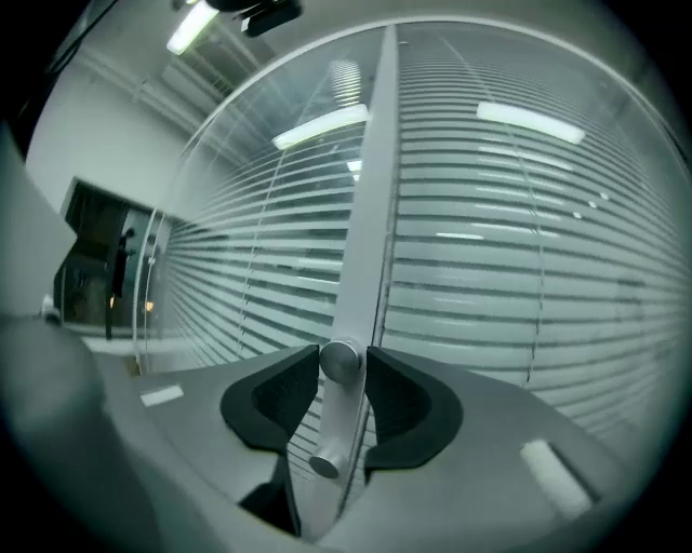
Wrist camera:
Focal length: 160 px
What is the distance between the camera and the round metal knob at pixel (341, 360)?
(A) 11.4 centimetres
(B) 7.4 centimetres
(A)
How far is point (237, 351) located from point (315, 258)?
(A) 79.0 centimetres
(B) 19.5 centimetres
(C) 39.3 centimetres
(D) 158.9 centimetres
(B)
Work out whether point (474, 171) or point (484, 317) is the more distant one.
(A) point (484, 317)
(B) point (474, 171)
(B)
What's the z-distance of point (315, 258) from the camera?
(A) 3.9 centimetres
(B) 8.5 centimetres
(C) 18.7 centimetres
(C)
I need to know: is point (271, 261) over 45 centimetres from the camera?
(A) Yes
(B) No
(B)
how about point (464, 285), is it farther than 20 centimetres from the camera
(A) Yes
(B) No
(B)
